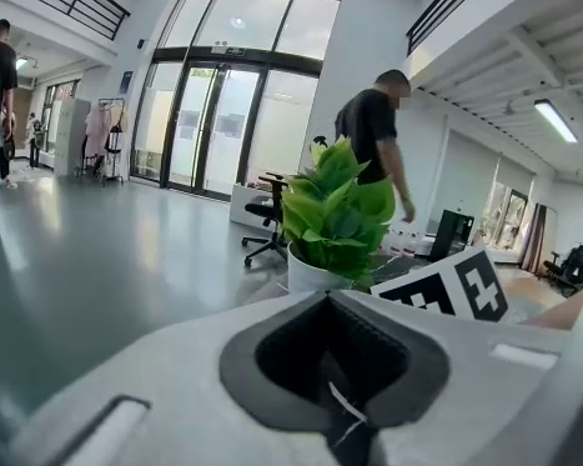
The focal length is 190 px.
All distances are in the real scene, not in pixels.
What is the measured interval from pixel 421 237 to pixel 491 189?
2.136 metres

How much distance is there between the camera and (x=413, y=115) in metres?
2.254

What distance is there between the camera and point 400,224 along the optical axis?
2.831 meters

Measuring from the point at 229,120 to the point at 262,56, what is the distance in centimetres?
125.7

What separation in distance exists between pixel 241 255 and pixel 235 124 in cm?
233.5

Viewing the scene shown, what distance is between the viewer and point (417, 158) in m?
2.477

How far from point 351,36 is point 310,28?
2.625ft

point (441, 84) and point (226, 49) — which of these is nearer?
point (441, 84)

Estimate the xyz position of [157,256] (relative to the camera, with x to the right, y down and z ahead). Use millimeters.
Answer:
(-1177, 236, 1567)

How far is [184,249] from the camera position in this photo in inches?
69.76

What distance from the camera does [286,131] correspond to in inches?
114.01

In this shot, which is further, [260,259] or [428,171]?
[428,171]

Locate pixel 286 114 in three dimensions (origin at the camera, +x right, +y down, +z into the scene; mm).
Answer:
(-145, -1968, 2799)

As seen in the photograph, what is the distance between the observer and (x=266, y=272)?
1672mm

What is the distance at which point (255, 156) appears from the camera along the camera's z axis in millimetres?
3062

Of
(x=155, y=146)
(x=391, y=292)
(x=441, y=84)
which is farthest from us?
(x=155, y=146)

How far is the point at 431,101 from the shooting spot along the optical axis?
83.53 inches

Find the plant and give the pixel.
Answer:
(335, 216)
